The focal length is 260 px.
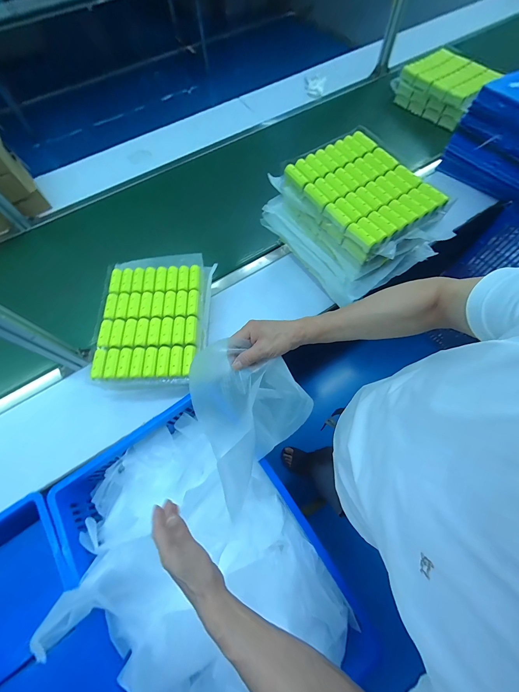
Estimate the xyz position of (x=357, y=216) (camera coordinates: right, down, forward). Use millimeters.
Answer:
(231, -303, 615)

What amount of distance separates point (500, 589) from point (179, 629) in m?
0.646

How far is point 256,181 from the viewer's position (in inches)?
51.78

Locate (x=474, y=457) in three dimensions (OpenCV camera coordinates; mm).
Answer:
(174, 90, 211)

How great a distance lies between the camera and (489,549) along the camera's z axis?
18.4 cm

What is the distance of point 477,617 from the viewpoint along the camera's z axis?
0.186 meters

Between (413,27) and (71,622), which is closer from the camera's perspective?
(71,622)

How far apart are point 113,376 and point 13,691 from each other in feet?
2.693

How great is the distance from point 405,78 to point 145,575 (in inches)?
77.92

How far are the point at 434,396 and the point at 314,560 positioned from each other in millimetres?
494

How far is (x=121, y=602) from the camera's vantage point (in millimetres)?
523

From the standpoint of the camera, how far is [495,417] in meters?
0.210

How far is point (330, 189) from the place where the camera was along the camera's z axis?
64.5 centimetres

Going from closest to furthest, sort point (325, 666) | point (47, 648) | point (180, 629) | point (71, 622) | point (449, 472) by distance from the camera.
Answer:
point (449, 472) → point (325, 666) → point (47, 648) → point (71, 622) → point (180, 629)

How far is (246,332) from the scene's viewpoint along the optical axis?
0.420m

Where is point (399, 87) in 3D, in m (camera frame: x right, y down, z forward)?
(0.636, -1.171, 1.187)

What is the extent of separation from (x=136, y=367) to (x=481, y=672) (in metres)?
0.667

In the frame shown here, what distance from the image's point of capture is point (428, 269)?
117.6cm

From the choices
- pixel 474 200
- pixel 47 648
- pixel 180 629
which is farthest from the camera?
pixel 474 200

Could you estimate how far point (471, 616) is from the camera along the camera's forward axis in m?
0.189

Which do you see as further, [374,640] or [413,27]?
[413,27]

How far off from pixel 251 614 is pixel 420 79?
1.822m
